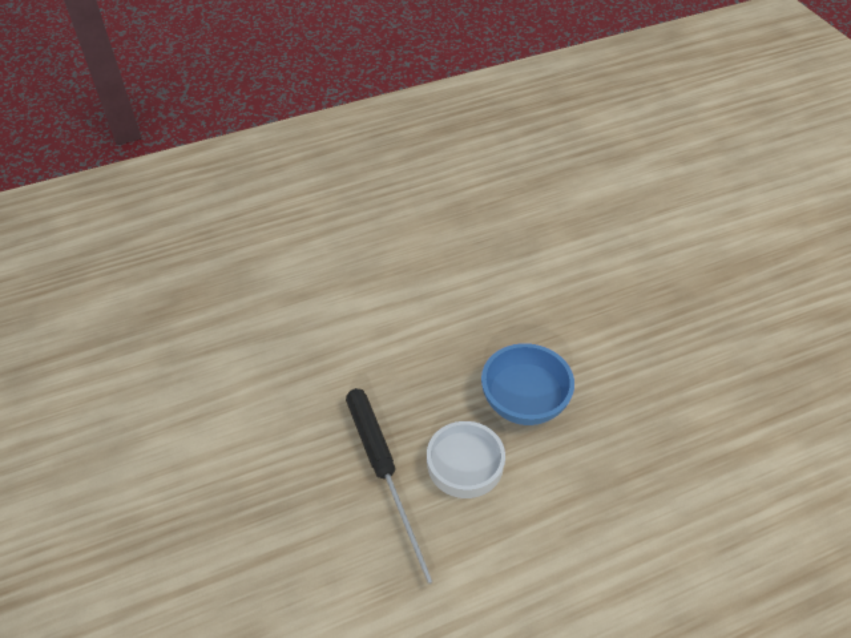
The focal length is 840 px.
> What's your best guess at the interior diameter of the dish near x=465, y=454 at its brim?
about 50 mm
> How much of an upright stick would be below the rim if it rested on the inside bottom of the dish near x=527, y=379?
about 16 mm
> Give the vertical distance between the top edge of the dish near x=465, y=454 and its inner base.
about 10 mm
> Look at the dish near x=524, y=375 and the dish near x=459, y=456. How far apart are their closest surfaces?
about 15 mm
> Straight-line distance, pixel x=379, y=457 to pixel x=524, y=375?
about 136 mm
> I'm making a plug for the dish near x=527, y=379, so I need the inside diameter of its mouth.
about 63 mm
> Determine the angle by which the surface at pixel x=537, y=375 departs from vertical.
about 89°
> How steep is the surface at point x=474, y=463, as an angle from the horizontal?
about 0°
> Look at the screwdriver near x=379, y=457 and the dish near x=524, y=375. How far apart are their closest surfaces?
about 82 mm
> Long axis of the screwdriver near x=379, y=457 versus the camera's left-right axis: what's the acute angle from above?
about 69°
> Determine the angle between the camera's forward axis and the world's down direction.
about 40°
